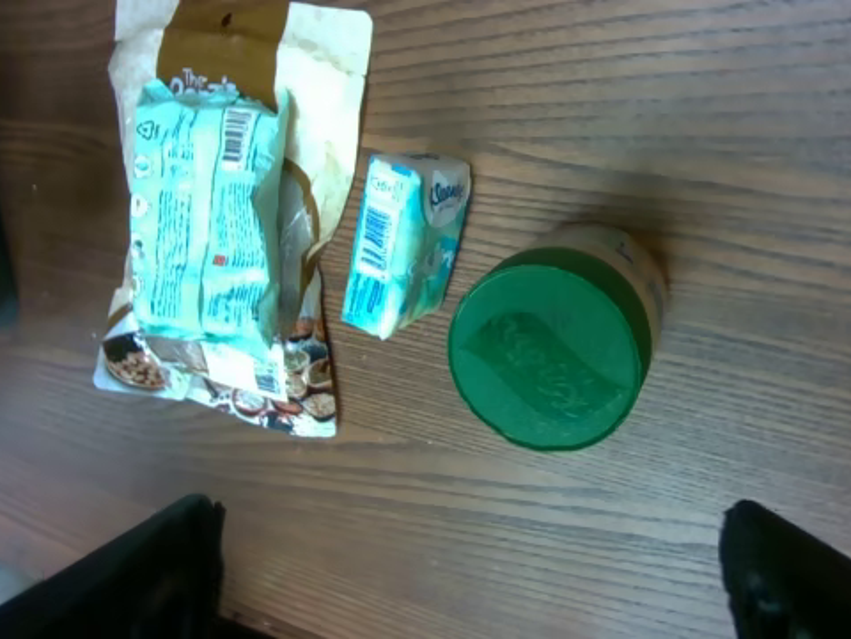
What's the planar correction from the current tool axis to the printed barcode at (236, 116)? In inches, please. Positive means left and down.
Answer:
[4.6, -1.8]
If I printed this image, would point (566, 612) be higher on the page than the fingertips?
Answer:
no
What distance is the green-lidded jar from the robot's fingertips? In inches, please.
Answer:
3.7
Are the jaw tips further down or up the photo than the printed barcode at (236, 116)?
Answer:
down
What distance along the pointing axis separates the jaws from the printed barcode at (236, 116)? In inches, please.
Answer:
8.1
